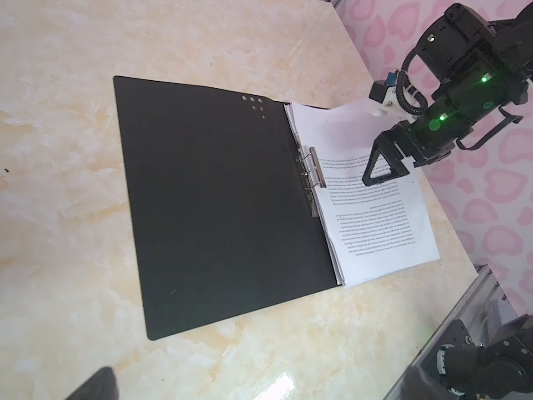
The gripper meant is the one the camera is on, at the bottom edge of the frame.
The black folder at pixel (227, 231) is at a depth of 37.9 cm.
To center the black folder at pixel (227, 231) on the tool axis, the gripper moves 3.3 cm left and 9.9 cm down.
